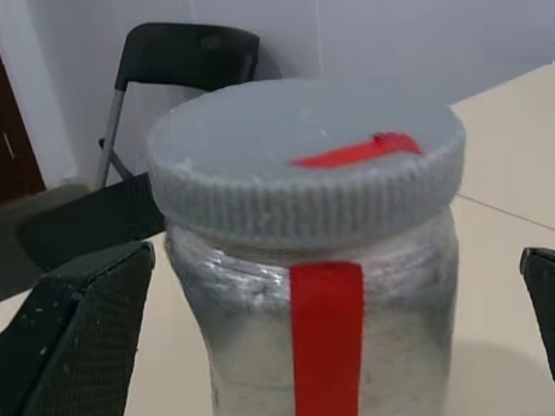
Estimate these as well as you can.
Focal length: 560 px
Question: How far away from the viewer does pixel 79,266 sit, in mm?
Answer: 83 mm.

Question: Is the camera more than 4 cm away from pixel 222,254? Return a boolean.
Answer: True

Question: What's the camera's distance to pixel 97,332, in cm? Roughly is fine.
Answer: 7 cm.

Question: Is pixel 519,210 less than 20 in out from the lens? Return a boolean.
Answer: True

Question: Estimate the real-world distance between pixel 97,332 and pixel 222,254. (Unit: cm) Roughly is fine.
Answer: 2 cm.

